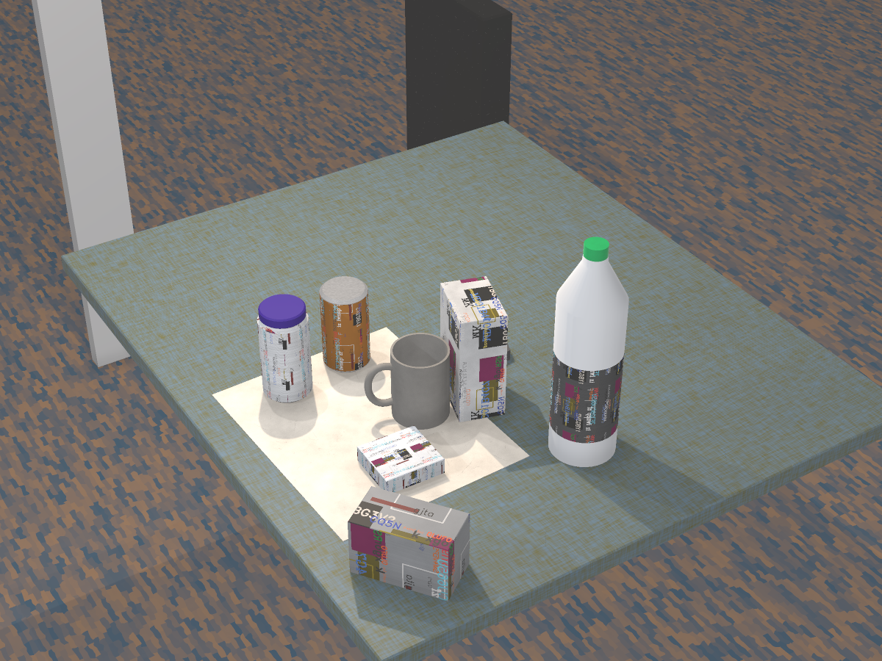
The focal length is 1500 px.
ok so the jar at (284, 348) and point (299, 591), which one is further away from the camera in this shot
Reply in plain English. Point (299, 591), it's more distant.
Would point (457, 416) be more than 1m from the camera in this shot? yes
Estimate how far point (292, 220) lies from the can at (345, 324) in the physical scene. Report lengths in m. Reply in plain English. 0.43m or so.
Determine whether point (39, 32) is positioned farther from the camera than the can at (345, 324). yes
